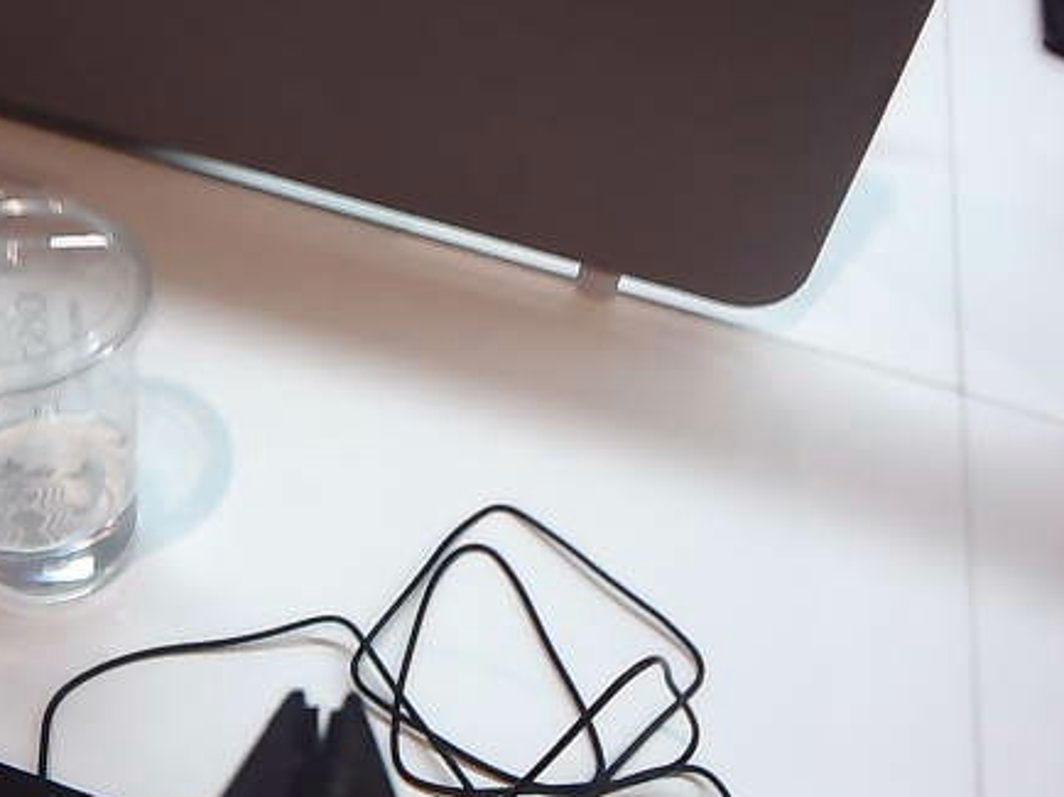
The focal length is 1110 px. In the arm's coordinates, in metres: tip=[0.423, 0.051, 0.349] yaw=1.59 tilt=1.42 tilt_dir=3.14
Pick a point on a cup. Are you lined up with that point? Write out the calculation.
Cup: pixel (3, 310)
Going straight down, the gripper lands: below the image
Error right in the image ≈ -0.118 m
Error up in the image ≈ 0.230 m
Image right, in the arm's axes = (cos(yaw), sin(yaw)) = (cos(1.59), sin(1.59)) = (-0.019, 1.000)
Image up, in the arm's axes = (-sin(yaw), cos(yaw)) = (-1.000, -0.019)
Move = error right × image right + error up × image up = -0.118 × (-0.019, 1.000) + 0.230 × (-1.000, -0.019) = (-0.228, -0.122) m
New position = tip + move = (0.423, 0.051) + (-0.228, -0.122) = (0.195, -0.071) m
Length of the move = √((-0.228)² + (-0.122)²) = 0.259 m
Lined up (within 0.02 m)? 0.259 ≥ 0.02, so no
